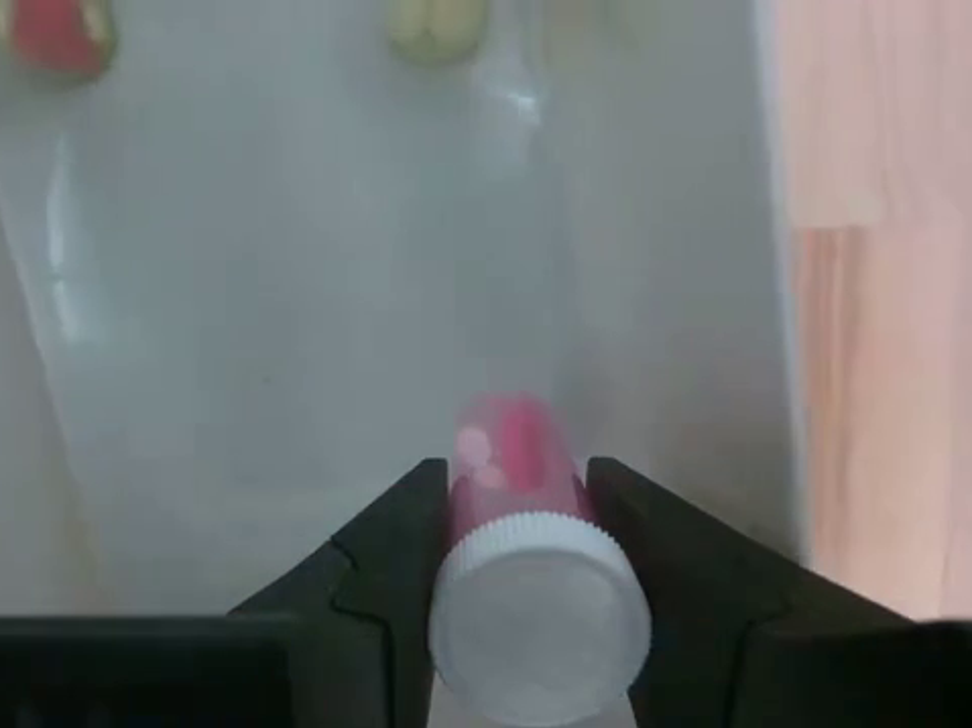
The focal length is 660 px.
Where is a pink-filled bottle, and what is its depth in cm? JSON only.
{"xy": [533, 596], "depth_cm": 7.1}
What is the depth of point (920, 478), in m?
0.15
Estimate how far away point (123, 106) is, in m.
0.14
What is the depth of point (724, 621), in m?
0.06
